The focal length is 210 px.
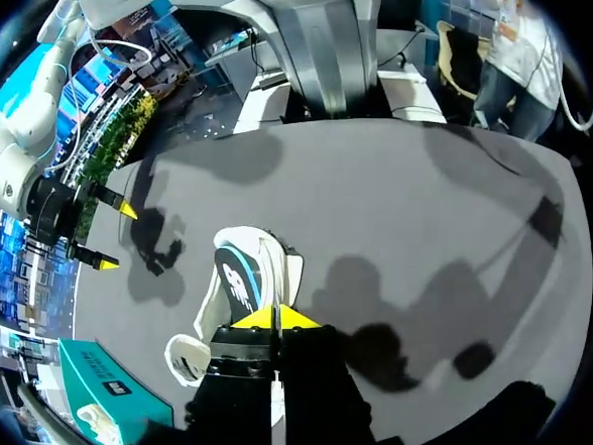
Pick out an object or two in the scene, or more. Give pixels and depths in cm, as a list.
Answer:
- sneaker (234, 280): 21.2 cm

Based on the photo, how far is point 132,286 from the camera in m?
0.37

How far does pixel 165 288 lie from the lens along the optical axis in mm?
344

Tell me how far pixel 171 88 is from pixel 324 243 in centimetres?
365.0

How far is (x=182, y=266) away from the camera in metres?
0.35

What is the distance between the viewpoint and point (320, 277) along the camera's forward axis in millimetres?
285

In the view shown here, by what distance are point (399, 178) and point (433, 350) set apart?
262 mm

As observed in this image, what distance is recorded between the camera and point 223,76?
1.89m

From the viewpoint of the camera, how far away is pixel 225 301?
9.33 inches

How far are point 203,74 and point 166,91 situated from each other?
1.17 metres

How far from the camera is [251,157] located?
0.40 metres

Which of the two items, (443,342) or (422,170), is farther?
(422,170)

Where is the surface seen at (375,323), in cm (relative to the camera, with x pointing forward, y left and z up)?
(24.3, -10.5, -13.0)

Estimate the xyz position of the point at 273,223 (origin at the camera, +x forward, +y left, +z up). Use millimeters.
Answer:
(335, 36, -2)

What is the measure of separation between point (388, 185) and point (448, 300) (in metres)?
0.19

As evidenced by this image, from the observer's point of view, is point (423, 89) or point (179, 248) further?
point (423, 89)

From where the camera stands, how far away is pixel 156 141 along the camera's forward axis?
201.4 cm

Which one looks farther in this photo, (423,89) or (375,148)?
(423,89)
